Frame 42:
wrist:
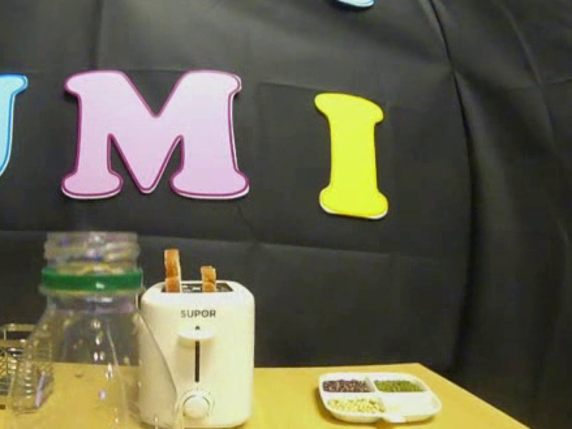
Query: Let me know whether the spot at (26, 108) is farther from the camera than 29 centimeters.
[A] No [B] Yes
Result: B
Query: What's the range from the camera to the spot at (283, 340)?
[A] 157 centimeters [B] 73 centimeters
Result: B
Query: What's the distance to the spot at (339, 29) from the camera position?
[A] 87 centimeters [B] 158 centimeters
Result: A
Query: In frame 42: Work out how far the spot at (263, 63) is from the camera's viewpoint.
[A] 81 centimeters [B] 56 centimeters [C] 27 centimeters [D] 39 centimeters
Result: A
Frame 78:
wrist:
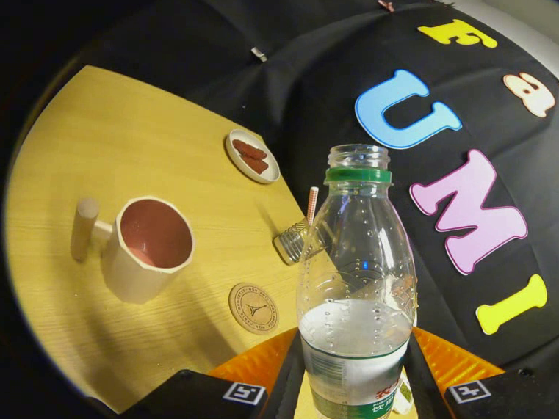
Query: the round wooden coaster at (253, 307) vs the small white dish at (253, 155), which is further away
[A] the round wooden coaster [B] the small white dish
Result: B
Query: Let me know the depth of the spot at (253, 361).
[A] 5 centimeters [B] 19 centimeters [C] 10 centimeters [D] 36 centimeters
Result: C
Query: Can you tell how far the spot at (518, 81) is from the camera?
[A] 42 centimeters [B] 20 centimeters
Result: A
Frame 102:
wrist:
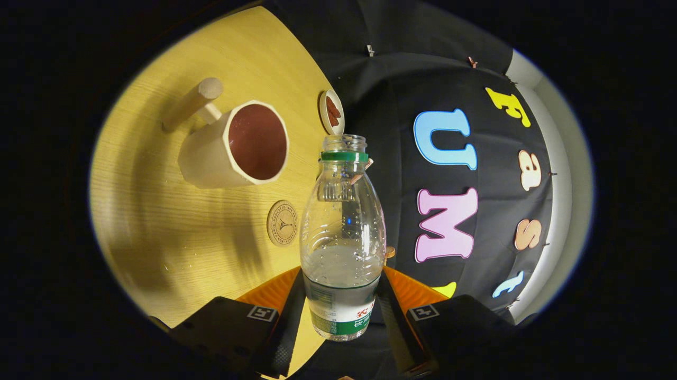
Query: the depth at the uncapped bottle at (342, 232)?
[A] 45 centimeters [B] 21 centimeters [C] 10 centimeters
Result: C
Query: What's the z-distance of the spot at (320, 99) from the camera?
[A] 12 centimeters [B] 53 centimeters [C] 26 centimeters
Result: B
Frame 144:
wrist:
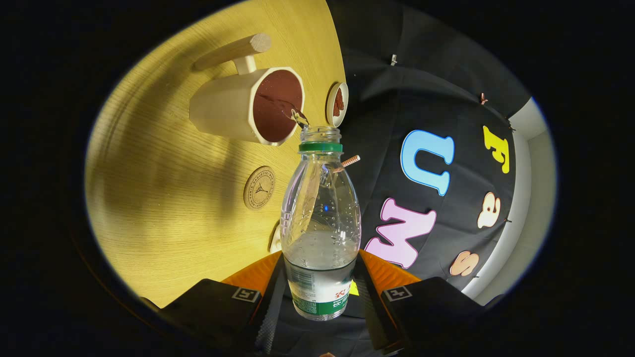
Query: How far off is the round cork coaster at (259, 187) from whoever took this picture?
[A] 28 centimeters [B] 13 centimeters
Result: A
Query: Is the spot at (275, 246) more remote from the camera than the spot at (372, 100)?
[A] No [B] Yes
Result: A
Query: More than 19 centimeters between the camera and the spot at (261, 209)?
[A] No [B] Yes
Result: B
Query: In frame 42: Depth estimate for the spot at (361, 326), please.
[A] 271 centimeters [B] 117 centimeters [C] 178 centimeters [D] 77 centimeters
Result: D
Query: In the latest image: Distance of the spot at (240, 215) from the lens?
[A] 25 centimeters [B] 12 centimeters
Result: A
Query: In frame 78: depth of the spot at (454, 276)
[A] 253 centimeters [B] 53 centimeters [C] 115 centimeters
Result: B
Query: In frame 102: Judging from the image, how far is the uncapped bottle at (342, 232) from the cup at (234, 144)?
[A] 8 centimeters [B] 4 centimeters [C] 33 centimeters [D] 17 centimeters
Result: D
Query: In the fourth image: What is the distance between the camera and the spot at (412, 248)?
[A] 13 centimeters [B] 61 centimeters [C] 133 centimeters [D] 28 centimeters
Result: B
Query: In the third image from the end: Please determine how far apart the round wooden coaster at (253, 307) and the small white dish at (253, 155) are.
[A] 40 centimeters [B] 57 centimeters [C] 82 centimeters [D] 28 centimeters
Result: B
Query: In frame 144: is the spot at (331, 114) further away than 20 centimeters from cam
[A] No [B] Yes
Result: B
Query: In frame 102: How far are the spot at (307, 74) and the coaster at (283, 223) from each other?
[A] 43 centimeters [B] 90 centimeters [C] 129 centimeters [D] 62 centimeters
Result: D
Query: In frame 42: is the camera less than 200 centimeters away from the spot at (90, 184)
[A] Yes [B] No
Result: A
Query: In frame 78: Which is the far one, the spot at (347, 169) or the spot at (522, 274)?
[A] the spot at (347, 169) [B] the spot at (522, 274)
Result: B
